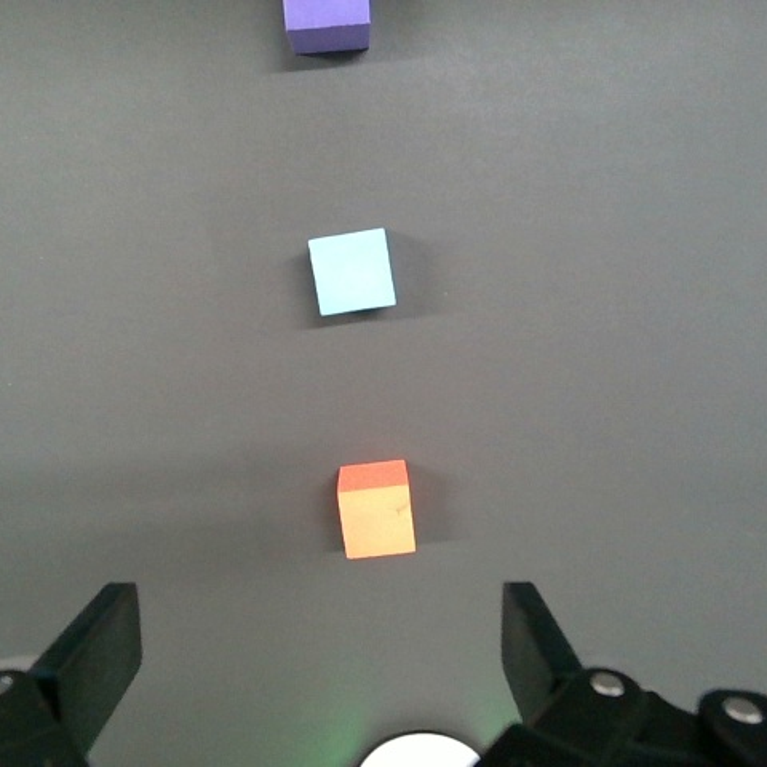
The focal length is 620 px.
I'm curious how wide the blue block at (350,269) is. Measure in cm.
6.0 centimeters
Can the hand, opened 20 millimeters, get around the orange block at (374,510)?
No
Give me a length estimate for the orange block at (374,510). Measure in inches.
3.4 inches
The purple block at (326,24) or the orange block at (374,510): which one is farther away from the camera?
The orange block
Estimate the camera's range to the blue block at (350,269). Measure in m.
0.471 meters
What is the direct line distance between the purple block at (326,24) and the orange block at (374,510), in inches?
14.7 inches
